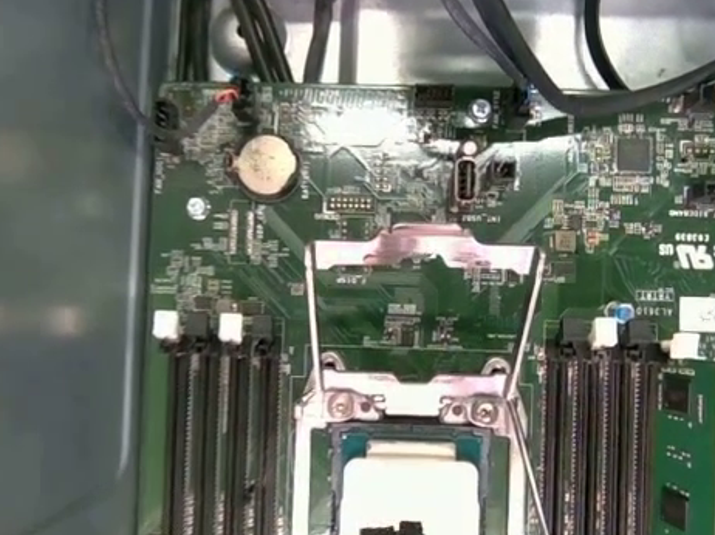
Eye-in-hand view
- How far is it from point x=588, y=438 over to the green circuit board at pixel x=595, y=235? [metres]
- 0.066 meters.
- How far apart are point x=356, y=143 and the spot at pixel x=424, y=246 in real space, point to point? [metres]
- 0.042 meters.
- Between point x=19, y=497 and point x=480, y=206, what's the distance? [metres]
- 0.156 meters.
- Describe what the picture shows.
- A green computer motherboard sits in a metal case, with a processor in its socket, memory slots on both sides and dark cables along the top.
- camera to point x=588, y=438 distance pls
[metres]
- 0.195 meters.
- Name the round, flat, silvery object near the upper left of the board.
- It is a coin cell battery.
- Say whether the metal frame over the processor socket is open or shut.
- The frame is open, lifted away from the processor.
